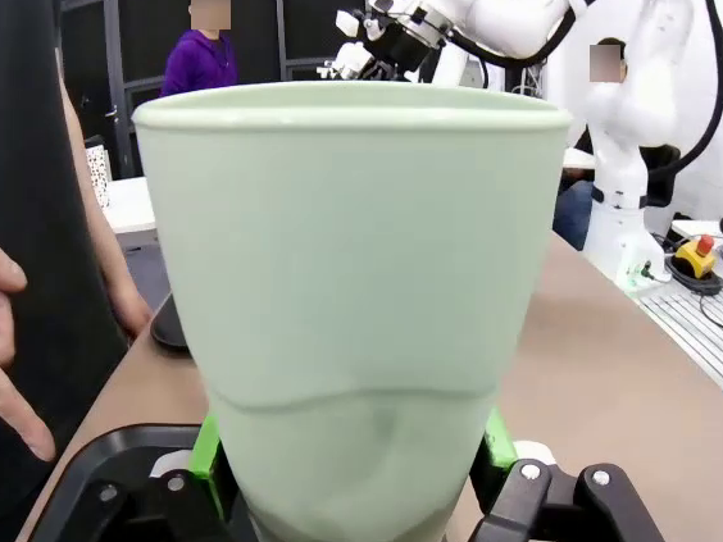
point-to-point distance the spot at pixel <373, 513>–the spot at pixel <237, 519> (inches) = 8.2
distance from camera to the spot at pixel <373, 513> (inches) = 3.8
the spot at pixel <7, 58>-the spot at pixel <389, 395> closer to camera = spot at pixel <389, 395>
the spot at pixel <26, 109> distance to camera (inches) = 12.1
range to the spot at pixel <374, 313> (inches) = 2.7
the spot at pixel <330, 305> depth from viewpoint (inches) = 2.7
